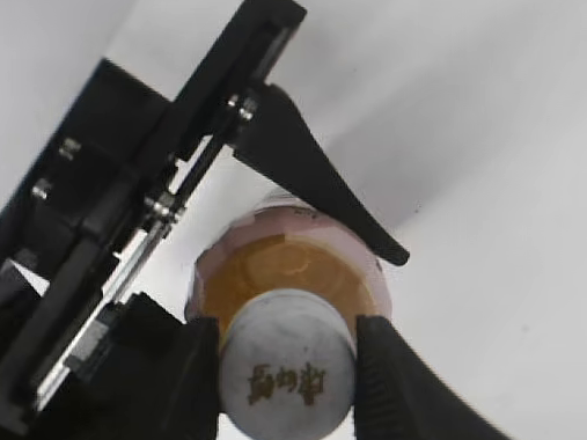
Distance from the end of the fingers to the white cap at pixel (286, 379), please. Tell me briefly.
From the fingertips, the distance to the white cap at pixel (286, 379) comes to 7 millimeters.

